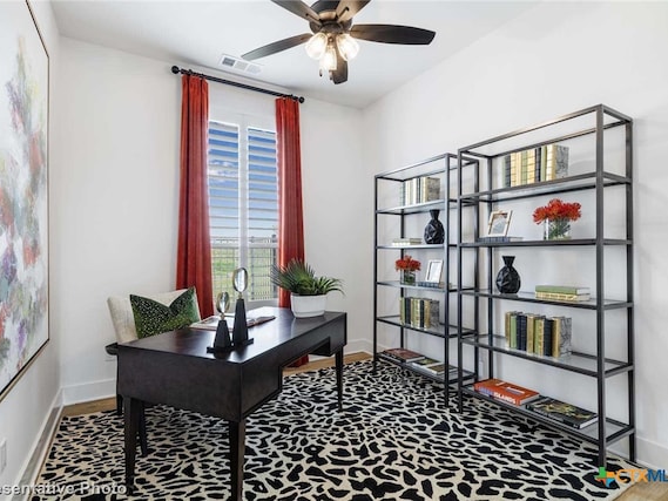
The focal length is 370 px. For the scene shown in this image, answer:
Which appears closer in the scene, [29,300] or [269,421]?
[29,300]

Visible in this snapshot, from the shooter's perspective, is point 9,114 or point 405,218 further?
point 405,218

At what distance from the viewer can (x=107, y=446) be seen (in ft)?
7.24

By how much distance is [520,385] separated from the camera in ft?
9.28

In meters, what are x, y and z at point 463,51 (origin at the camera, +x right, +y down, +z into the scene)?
(1.10, -1.71, 3.26)

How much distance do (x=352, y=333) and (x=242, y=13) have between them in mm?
3315

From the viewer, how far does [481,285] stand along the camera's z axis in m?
3.14

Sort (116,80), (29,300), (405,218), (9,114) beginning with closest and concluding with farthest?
1. (9,114)
2. (29,300)
3. (116,80)
4. (405,218)

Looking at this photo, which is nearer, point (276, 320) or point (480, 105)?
point (276, 320)

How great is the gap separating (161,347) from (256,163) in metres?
2.44

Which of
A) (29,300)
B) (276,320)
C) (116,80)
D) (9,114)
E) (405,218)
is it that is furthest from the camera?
(405,218)

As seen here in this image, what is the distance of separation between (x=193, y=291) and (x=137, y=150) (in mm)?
1359

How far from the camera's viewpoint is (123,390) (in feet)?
5.85

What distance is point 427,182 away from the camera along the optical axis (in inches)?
130

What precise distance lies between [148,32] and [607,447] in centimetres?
430

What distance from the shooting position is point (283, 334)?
2099mm

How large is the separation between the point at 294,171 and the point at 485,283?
213 cm

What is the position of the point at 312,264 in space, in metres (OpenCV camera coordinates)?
(-0.24, 0.16, 4.14)

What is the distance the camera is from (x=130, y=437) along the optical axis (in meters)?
1.81

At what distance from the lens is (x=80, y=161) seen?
2.96 metres

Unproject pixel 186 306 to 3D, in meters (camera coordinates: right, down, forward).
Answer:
(-1.12, 0.43, 2.79)

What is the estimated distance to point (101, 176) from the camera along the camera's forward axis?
3.05 m

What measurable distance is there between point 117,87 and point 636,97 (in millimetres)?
3732
